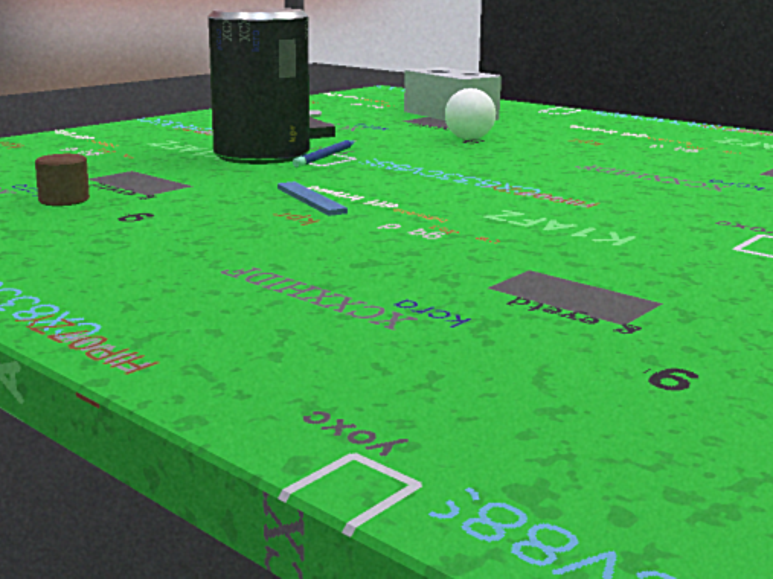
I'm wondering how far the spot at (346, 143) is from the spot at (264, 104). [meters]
0.091
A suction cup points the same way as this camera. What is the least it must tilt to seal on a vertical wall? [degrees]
19
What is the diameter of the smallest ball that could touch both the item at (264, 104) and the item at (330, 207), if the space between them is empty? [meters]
0.073
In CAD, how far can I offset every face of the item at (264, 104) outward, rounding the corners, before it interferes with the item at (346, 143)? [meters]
0.006
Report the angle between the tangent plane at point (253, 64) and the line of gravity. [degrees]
0
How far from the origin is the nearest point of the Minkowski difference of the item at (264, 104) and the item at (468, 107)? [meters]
0.124
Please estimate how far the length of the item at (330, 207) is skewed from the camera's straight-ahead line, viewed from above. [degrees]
29
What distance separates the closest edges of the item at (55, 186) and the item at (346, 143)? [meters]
0.153
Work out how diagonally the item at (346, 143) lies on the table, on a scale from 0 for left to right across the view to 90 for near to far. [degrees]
66
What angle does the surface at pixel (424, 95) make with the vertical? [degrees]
0
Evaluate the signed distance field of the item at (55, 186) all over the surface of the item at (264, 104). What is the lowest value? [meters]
0.129
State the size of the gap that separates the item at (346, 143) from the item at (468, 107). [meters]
0.081
